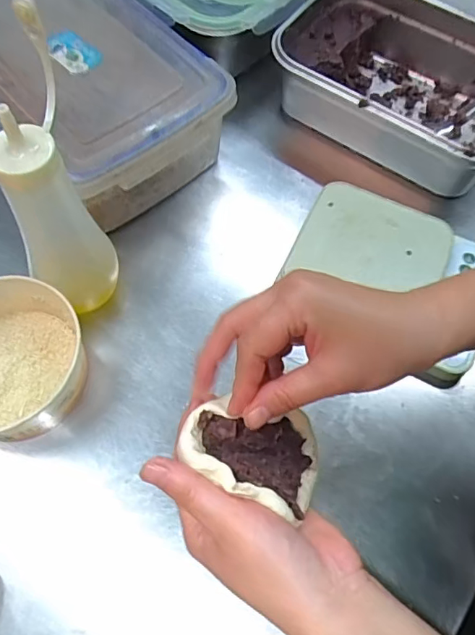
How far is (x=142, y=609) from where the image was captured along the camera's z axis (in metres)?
0.420

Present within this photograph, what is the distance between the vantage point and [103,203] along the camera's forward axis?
507mm

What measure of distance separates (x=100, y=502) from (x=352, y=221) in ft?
1.154

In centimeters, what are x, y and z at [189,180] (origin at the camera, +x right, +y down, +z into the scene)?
(-5.4, -15.4, 57.5)

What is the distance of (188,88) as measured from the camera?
1.628 ft

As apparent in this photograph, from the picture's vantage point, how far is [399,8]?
0.610m

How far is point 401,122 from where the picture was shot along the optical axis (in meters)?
0.508

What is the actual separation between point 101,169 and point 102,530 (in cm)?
30.7

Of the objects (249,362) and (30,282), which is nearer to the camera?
(249,362)

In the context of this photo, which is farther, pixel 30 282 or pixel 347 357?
pixel 30 282

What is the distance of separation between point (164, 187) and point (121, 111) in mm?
91

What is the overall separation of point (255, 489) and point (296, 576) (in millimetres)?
46

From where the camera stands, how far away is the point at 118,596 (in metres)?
0.421

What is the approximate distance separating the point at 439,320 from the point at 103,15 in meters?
0.500

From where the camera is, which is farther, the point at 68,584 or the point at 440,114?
the point at 440,114

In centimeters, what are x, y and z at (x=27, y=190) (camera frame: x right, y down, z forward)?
(-14.7, -8.9, 35.5)

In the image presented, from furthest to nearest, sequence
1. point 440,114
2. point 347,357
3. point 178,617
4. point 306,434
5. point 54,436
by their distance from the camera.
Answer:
point 440,114, point 54,436, point 178,617, point 306,434, point 347,357

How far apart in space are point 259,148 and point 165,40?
0.163 metres

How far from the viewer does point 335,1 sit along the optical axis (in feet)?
2.026

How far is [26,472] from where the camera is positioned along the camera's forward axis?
17.72 inches

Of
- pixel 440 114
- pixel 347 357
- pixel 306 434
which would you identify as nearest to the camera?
pixel 347 357

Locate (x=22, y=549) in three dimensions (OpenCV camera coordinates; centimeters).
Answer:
(-17.2, 18.4, 42.9)

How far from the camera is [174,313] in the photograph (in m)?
0.518
